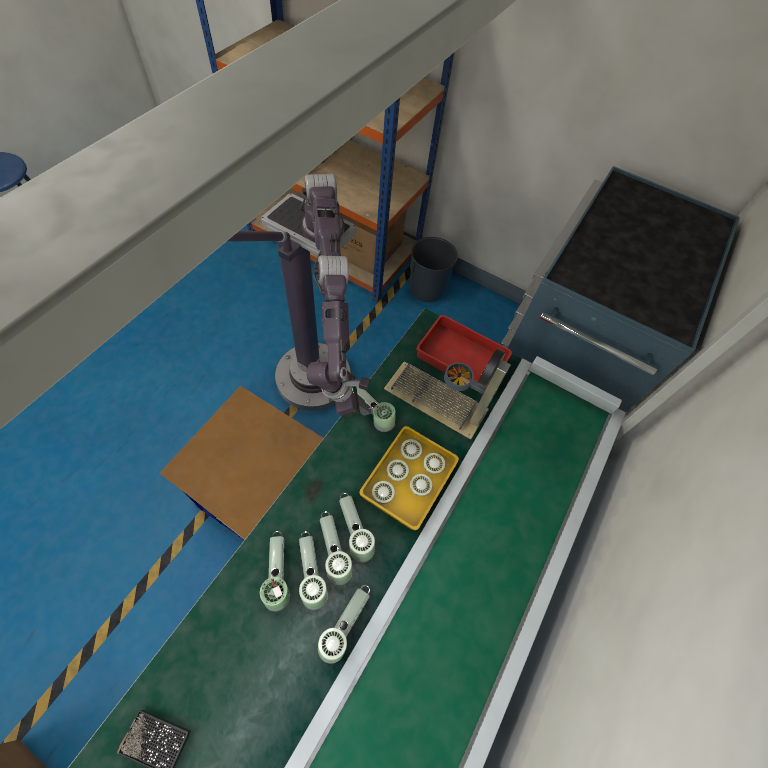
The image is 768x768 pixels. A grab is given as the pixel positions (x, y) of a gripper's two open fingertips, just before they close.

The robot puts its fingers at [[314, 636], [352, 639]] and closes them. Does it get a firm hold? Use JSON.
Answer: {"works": true}

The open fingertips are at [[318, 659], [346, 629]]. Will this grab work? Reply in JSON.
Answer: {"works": true}

